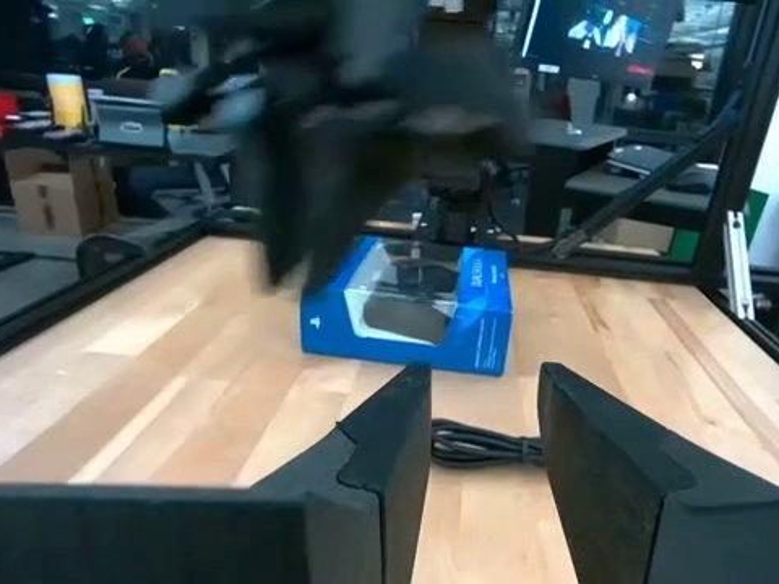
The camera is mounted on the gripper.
<question>How far must the fingertips go to be at the blue box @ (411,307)?
A) 34.7 centimeters
B) 72.3 centimeters</question>
<answer>A)</answer>
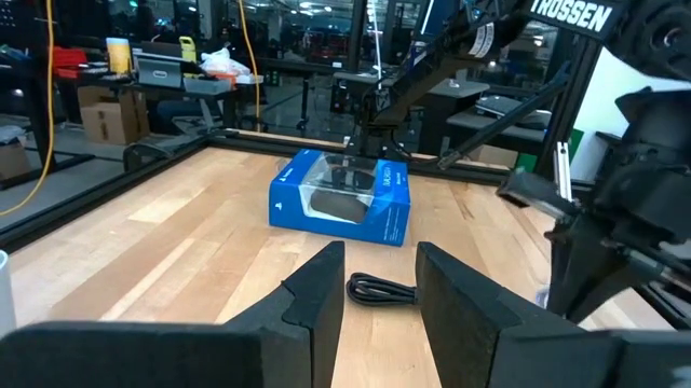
<question>How far must the fingertips go to be at the blue box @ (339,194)?
A) 7.9 centimeters
B) 34.7 centimeters
C) 16.5 centimeters
D) 3.8 centimeters</question>
<answer>B)</answer>
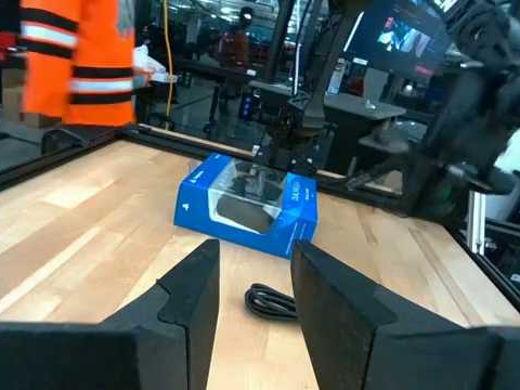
<question>How far must the fingertips go to be at the blue box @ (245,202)?
A) 76.3 centimeters
B) 35.0 centimeters
C) 363.4 centimeters
D) 166.5 centimeters</question>
<answer>B)</answer>
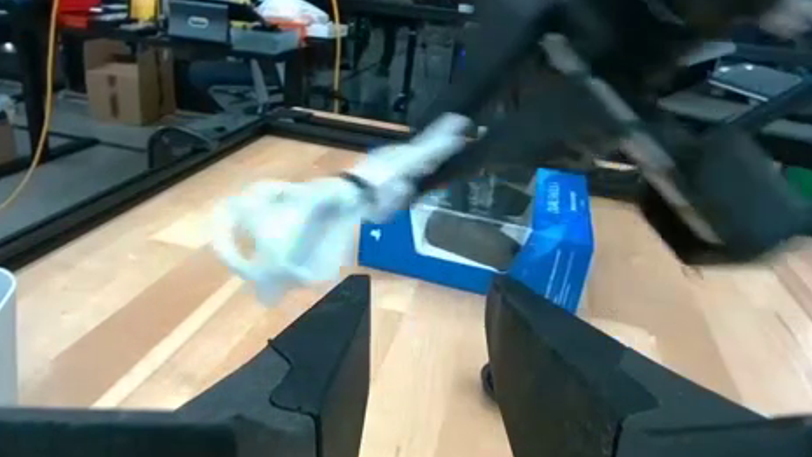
<question>How far must the fingertips go to be at the blue box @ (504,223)?
A) 121.8 centimeters
B) 35.3 centimeters
C) 65.6 centimeters
D) 226.4 centimeters</question>
<answer>B)</answer>
